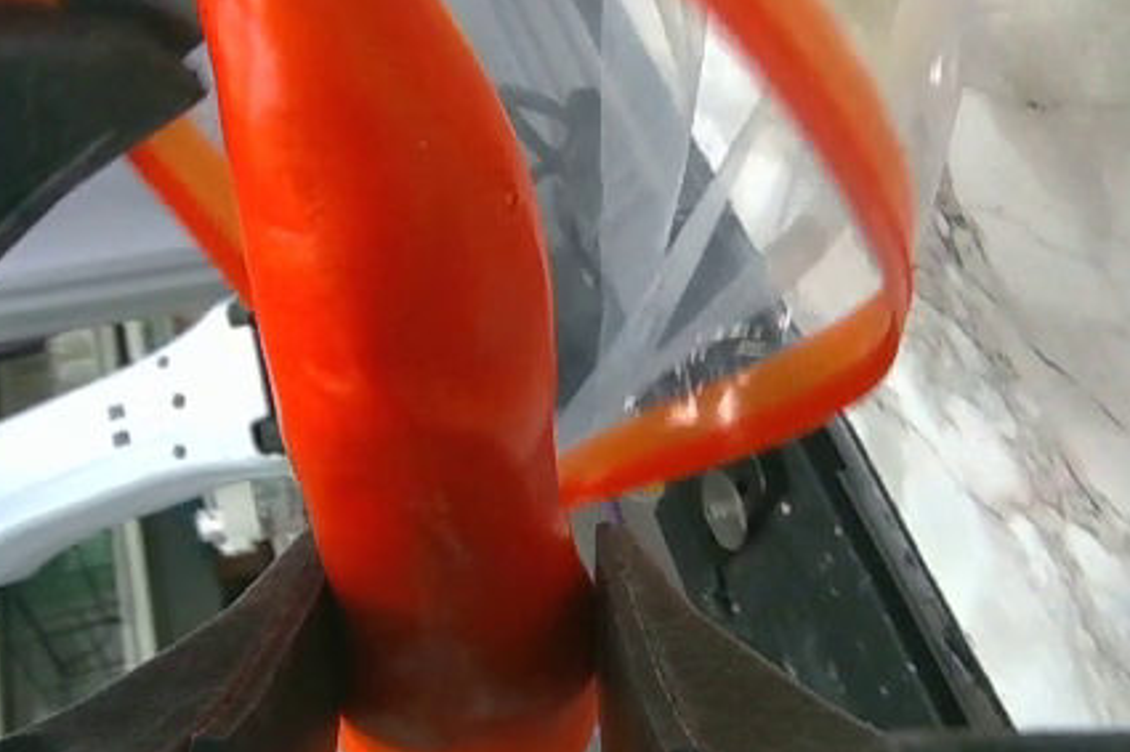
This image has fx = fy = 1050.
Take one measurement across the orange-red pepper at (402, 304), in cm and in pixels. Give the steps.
Actual span ~ 2.7 cm
Opposite edges: (263, 330), (546, 279)
Span in pixels = sqrt((546 - 263)**2 + (330 - 279)**2) = 288 px
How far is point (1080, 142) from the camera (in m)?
0.20
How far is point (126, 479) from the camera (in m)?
0.39
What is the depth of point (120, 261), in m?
0.66
